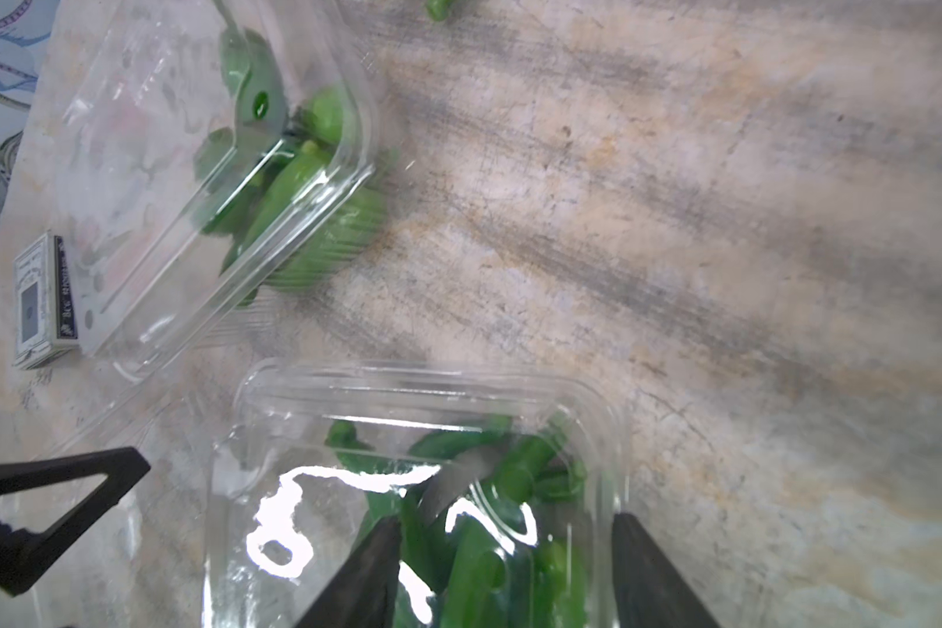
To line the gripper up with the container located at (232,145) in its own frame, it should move 0.119m left and 0.076m up.
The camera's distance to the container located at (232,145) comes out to 0.169m.
